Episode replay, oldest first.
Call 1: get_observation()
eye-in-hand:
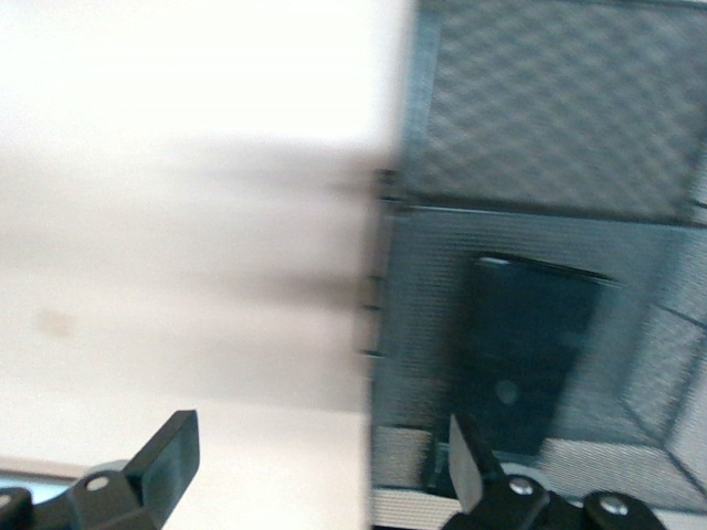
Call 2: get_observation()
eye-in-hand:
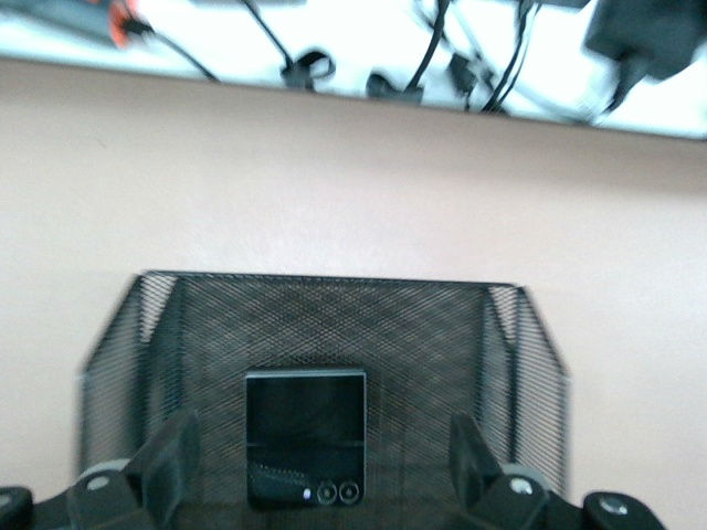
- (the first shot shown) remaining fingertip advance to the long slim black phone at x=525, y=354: 10.1 centimeters
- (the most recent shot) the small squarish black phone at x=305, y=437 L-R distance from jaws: left 2.1 centimeters
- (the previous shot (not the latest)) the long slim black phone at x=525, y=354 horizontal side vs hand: right
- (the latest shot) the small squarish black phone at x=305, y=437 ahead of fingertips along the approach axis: 10.3 centimeters
